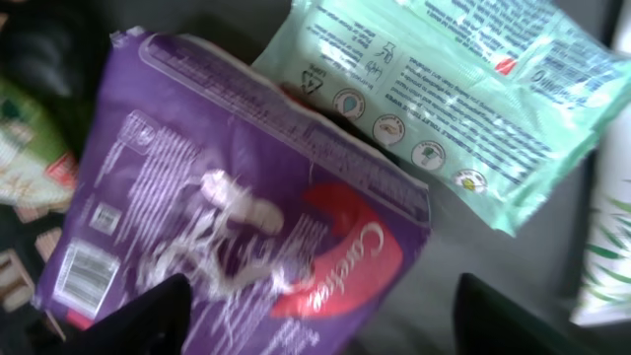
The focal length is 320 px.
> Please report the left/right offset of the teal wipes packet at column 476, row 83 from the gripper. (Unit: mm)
60 millimeters right
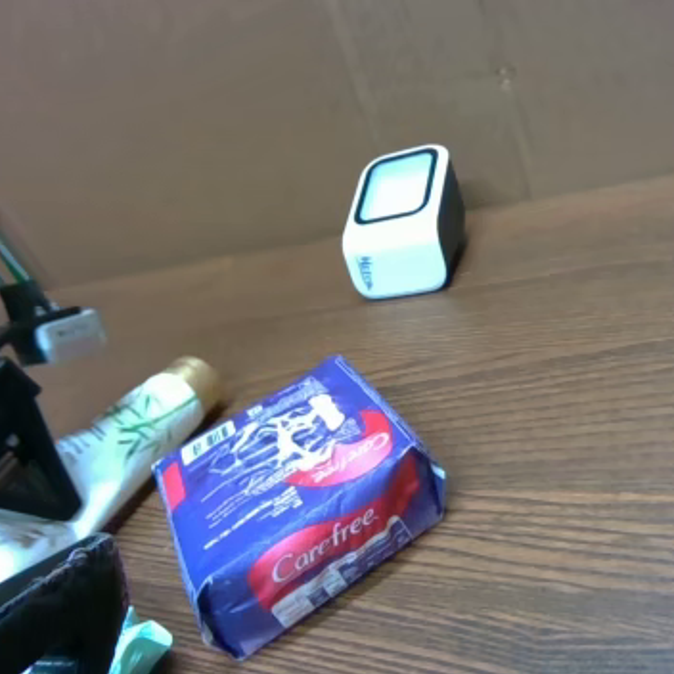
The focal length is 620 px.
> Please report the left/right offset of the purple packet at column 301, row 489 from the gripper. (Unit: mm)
58 millimeters left
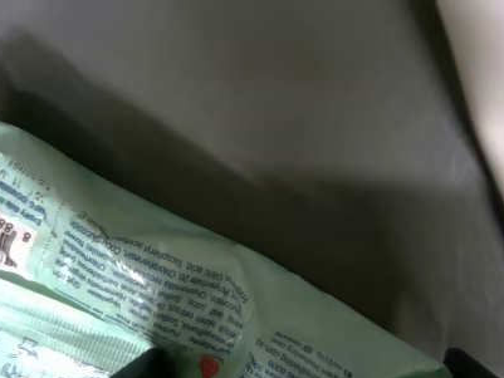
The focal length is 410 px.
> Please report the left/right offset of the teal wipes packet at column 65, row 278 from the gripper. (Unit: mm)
47 millimeters left
